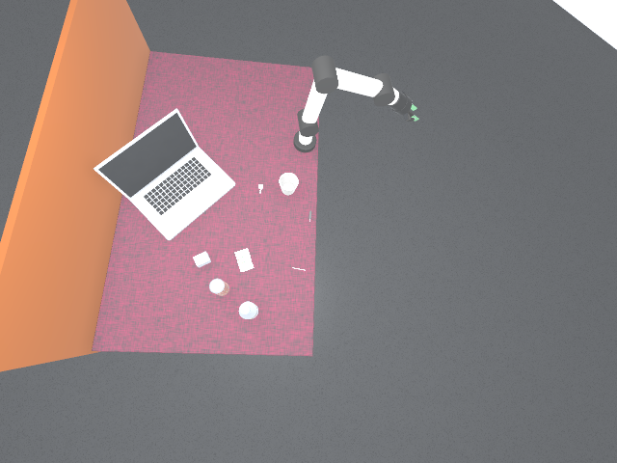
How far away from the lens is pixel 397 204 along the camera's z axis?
2115 millimetres

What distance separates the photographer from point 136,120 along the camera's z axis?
141.1cm

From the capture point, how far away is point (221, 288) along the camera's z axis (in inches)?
44.21

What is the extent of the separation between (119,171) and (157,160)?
0.490 ft

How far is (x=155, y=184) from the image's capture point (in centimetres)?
132.2

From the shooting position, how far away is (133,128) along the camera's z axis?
1.39 m

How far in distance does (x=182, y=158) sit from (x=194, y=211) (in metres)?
0.24

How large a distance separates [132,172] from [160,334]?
61.8 cm

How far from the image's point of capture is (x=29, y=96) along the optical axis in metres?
2.05

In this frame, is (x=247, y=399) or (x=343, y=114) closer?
(x=247, y=399)

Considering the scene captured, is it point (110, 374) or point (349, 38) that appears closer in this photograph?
point (110, 374)

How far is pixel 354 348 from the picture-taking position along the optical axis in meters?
1.85

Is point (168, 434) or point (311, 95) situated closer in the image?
point (311, 95)

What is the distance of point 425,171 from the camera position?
2.20 meters

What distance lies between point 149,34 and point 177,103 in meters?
1.28

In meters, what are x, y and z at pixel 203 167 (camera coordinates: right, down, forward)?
(-0.444, -0.272, 1.361)

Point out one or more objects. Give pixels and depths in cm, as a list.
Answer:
- cup (288, 183): 138.9 cm
- card (244, 259): 128.9 cm
- laptop (167, 176): 133.6 cm

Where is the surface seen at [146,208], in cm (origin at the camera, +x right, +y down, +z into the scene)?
(-65.5, -9.1, 129.2)
